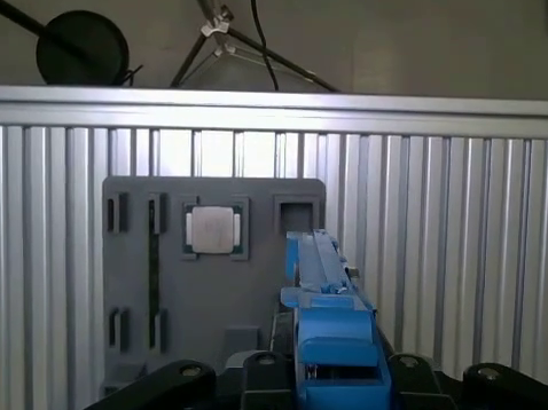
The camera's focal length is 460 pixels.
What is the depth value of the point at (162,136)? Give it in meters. 0.42 m.
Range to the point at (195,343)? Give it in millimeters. 429 mm.
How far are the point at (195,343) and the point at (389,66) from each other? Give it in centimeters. 100 cm.
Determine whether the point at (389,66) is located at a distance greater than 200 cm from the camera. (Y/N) N.
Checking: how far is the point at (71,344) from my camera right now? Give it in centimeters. 43 cm.
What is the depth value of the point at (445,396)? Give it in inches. 4 in.
